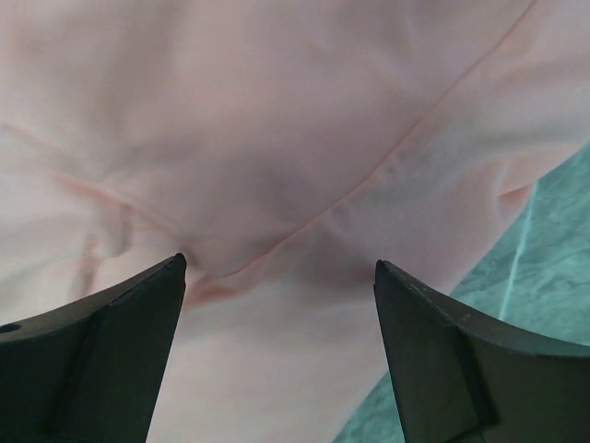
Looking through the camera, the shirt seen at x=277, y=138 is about 147 millimetres away.
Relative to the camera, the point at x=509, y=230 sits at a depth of 175 millimetres.
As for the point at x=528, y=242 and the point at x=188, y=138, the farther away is the point at x=528, y=242.
